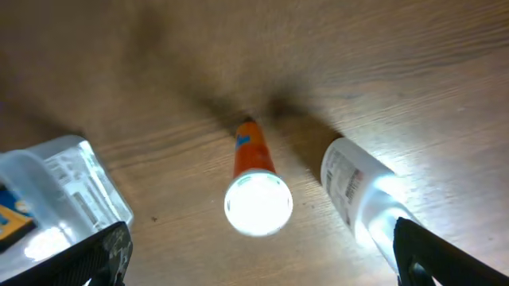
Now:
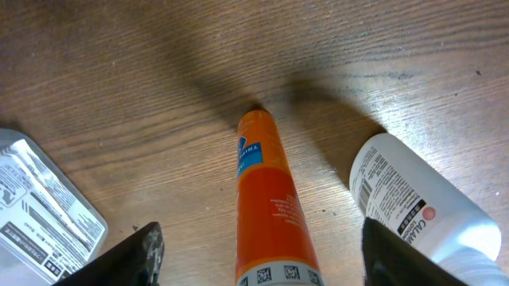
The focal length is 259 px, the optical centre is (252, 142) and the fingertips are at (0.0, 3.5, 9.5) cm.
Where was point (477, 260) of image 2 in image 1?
[385, 198]
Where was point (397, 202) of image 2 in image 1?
[345, 177]
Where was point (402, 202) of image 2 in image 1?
[347, 176]
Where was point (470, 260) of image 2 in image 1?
[381, 198]
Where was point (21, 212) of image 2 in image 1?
[84, 187]
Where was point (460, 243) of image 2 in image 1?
[374, 187]
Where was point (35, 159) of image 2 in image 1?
[92, 155]
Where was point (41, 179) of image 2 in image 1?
[95, 169]
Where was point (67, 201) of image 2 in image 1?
[109, 189]
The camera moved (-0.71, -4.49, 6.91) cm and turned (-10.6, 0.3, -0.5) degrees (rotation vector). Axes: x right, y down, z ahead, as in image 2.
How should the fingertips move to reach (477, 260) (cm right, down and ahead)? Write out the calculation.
Same point in image 1: (385, 198)
Lens distortion: small
With the camera's turn undone = (385, 198) rotated by (10.6, -0.3, 0.5) degrees = (380, 150)
Parallax in y = 150 - 260 = -110 px
Pixels from centre = 150 - 142 = 8 px
Depth = (focal length * move down - pixels from centre * move ahead) / parallax = (259 * (-4.49) - 8 * 6.91) / (-110) = (-1162.91 - 55.28) / (-110) = -1218.19 / (-110) = 11.1 cm
Right of the camera ≈ 9.8 cm
Down from the camera ≈ 5.1 cm
Offset = (right, down, depth) - fingertips = (9.8, 5.1, 11.1) - (0.0, 3.5, 9.5) = (9.8, 1.6, 1.6) cm
Is that point where the fingertips would close? no
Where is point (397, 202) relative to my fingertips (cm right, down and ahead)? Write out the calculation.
Same point in image 1: (345, 177)
Lens distortion: small
With the camera's turn undone = (345, 177) rotated by (10.6, -0.3, 0.5) degrees = (343, 130)
Parallax in y = 130 - 202 = -72 px
Pixels from centre = 130 - 142 = -12 px
Depth = (focal length * move down - pixels from centre * move ahead) / parallax = (259 * (-4.49) - (-12) * 6.91) / (-72) = (-1162.91 - (-82.92)) / (-72) = -1079.99 / (-72) = 15.0 cm
Right of the camera = (x - centre x) * depth / focal length = (397 - 252) * 15.0 / 259 = 8.4 cm
Down from the camera = (y - centre y) * depth / focal length = (202 - 142) * 15.0 / 259 = 3.5 cm
Offset = (right, down, depth) - fingertips = (8.4, 3.5, 15.0) - (0.0, 3.5, 9.5) = (8.4, 0.0, 5.5) cm
Is that point where the fingertips would close? no
